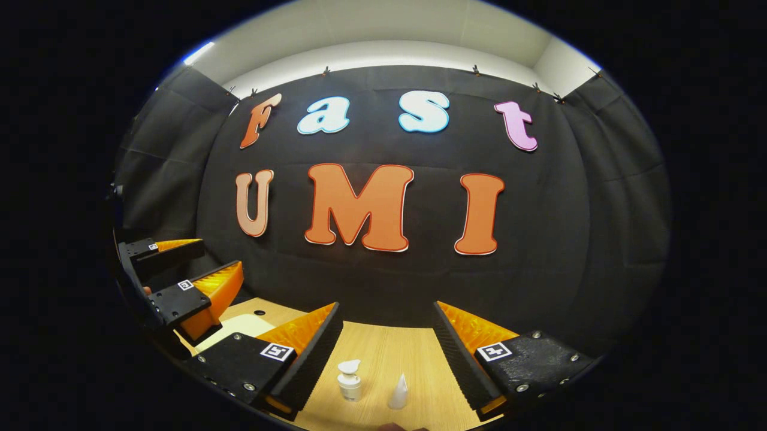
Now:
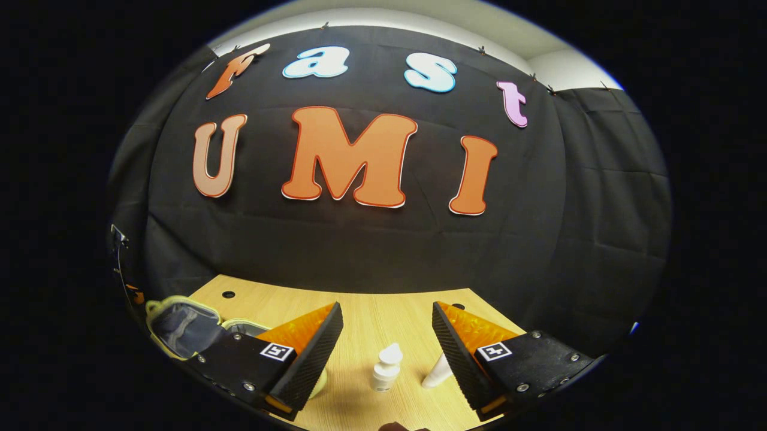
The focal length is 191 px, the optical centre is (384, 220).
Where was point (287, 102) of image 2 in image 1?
[304, 159]
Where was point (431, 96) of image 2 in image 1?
[426, 138]
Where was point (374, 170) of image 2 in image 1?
[377, 219]
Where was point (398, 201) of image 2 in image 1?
[402, 245]
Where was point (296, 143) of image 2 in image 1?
[313, 197]
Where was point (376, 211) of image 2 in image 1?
[383, 254]
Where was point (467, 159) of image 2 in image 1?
[469, 199]
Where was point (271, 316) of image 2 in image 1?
hidden
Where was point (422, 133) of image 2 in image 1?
[419, 179]
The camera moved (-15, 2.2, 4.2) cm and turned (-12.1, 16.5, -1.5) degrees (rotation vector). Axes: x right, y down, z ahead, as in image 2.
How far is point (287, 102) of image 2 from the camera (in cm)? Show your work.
Match in image 1: (304, 159)
Lens distortion: too large to triangulate
Depth by eye ≈ 39.2 cm
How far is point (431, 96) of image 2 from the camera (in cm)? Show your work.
Match in image 1: (426, 138)
Lens distortion: too large to triangulate
Depth by eye ≈ 45.2 cm
